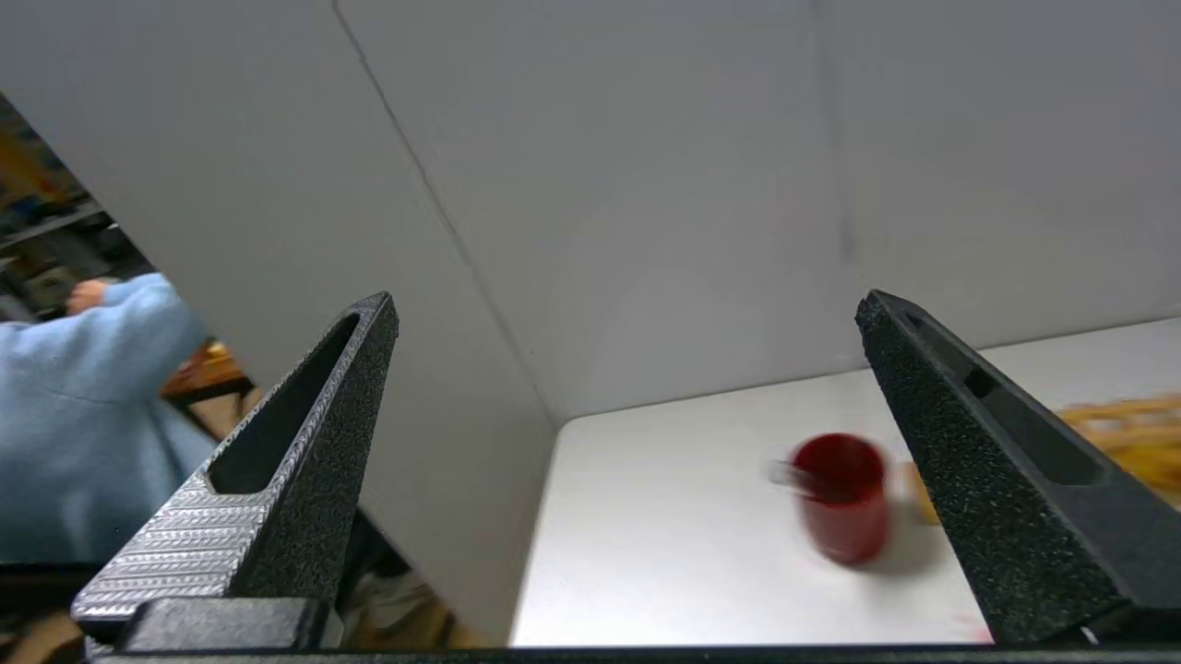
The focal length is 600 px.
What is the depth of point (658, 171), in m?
0.596
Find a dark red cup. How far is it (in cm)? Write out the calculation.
Location: (846, 517)
Opposite edges: (831, 433), (858, 562)
Apparent span = sqrt((858 - 831)**2 + (562 - 433)**2) = 132 px
Real span ~ 11.1 cm
Distance from the camera = focal length * real span / apparent span = 600 * 11.1 / 132 = 50.5 cm
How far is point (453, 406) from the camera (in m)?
0.848
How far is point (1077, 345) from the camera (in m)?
0.612
